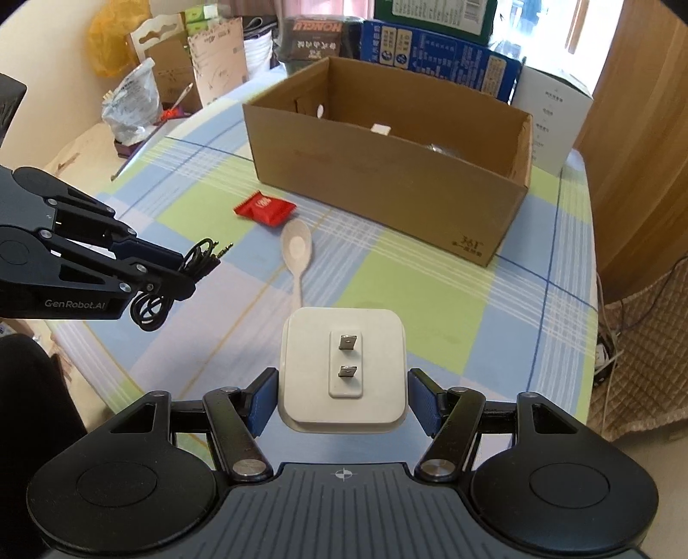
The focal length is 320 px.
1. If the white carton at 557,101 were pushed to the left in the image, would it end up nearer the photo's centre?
yes
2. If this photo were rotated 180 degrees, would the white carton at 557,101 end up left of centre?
yes
